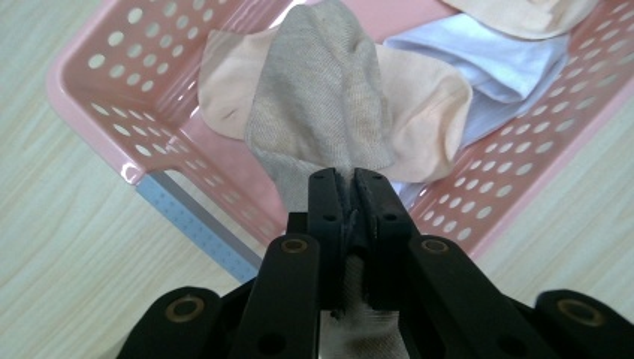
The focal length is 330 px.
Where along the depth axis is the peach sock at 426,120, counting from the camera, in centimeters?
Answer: Somewhere near 21.0 centimeters.
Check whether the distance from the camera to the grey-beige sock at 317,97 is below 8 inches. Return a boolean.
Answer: True
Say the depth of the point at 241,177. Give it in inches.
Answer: About 9.2 inches.
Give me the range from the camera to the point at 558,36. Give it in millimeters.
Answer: Its depth is about 212 millimeters.
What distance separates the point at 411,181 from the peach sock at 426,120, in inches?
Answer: They're about 1.6 inches apart.
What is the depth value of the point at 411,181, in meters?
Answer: Roughly 0.214 meters from the viewpoint.
